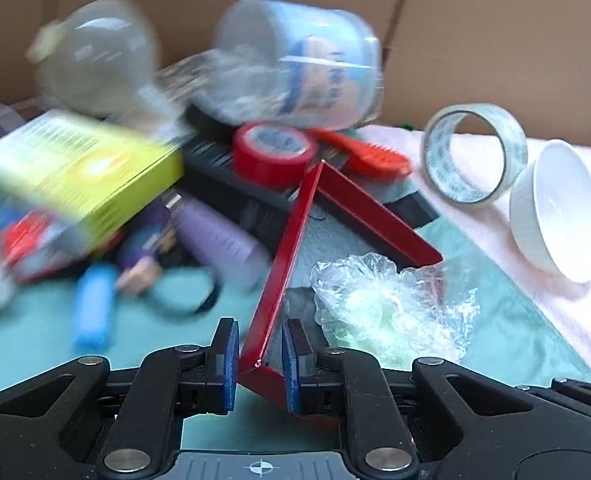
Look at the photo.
Operator: Hey, which is nearer the camera, the point at [520, 302] or the point at [111, 220]? Answer in a sentence.
Robot: Pretty sure it's the point at [111, 220].
Operator: Are the camera and the yellow box located at [85, 166] less than 30 centimeters apart? Yes or no?
Robot: yes
Operator: Compute the depth of the point at [508, 29] in camera coordinates. [cm] Answer in a sentence.
Robot: It's about 51.9 centimeters away.
Operator: Estimate depth: the point at [571, 317]. [cm] Answer in a sentence.
Robot: The depth is 27.1 centimeters.
Operator: How far into the scene is the point at [540, 163], counting from the camera (cm)? Tell me briefly.
Robot: 31.3 centimeters or so.
Operator: What is the depth value of the point at [88, 32] (cm)? Tell me briefly.
Robot: Roughly 24.0 centimeters.
